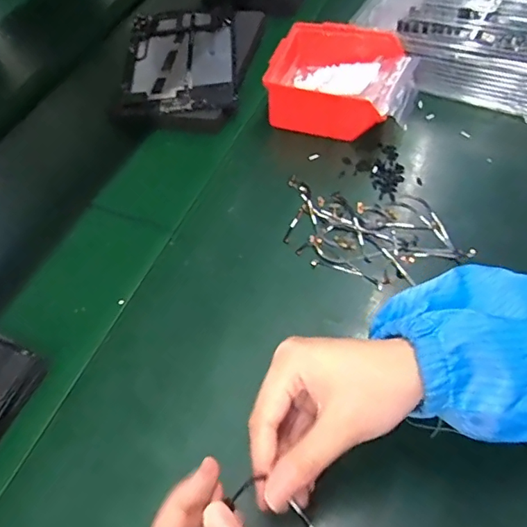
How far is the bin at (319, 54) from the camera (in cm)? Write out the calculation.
Opposite edges: (262, 77), (396, 78)
Real span ≈ 15.3 cm
Span in pixels = √((396 − 262)² + (78 − 77)²) = 134 px
Focal length ≈ 490 px
Depth = focal length × real span / span in pixels = 490 × 15.3 / 134 = 55.9 cm
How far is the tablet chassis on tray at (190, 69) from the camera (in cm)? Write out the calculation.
Opposite edges: (127, 54), (255, 53)
Real span ≈ 17.1 cm
Span in pixels = √((255 − 127)² + (54 − 53)²) = 128 px
Depth = focal length × real span / span in pixels = 490 × 17.1 / 128 = 65.5 cm
